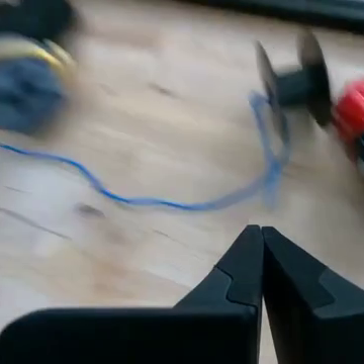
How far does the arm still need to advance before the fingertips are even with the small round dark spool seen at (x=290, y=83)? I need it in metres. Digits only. 0.128
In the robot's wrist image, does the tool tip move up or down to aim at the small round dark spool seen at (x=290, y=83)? up
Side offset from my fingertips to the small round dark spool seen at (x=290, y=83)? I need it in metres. right: 0.028
